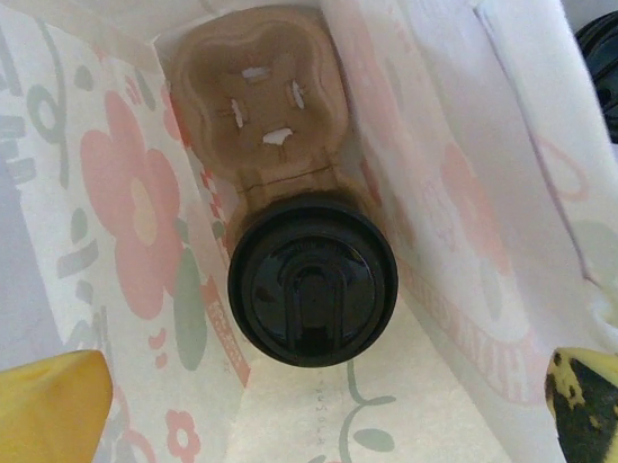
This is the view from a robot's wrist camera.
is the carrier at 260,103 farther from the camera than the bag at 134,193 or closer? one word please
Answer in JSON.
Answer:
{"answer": "farther"}
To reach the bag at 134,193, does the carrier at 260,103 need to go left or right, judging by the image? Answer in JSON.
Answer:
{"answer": "left"}
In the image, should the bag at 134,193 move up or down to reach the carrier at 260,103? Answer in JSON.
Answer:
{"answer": "up"}
